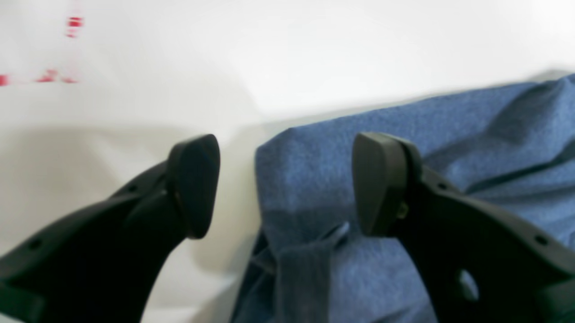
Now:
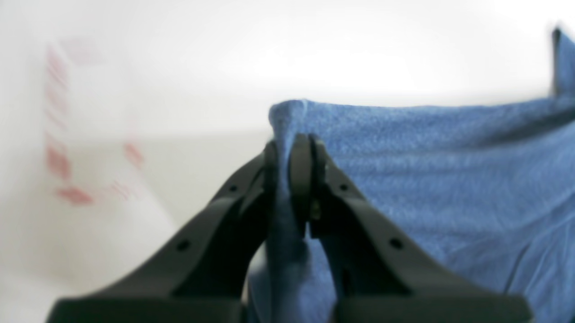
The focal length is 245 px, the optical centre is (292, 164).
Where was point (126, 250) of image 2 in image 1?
[41, 149]
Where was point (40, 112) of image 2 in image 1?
out of view
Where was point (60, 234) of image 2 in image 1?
out of view
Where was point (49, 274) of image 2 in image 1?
out of view
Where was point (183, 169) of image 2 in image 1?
[138, 27]
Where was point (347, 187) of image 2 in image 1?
on the gripper
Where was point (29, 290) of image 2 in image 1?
out of view
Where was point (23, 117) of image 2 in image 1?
out of view
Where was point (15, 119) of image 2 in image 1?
out of view
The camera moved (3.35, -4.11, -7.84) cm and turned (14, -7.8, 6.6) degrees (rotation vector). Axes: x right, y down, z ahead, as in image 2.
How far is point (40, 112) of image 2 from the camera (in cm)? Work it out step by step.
Match in image 1: out of view, so can't triangulate
Depth: about 27.1 cm
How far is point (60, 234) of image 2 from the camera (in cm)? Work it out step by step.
Match in image 1: out of view, so can't triangulate
Depth: about 24.3 cm
